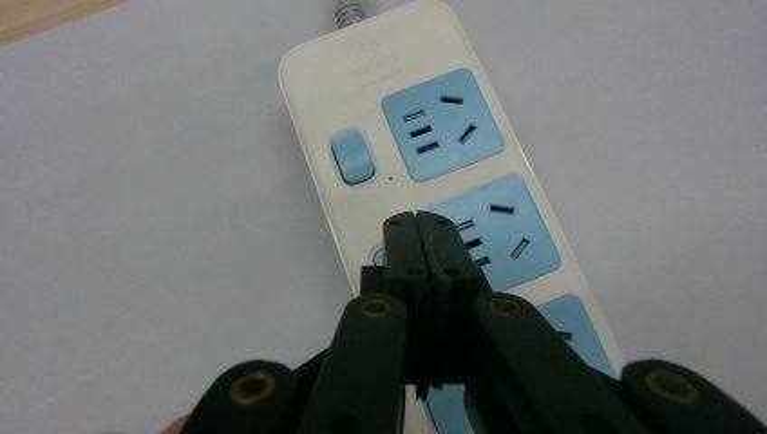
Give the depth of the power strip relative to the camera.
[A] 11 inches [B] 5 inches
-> [B] 5 inches
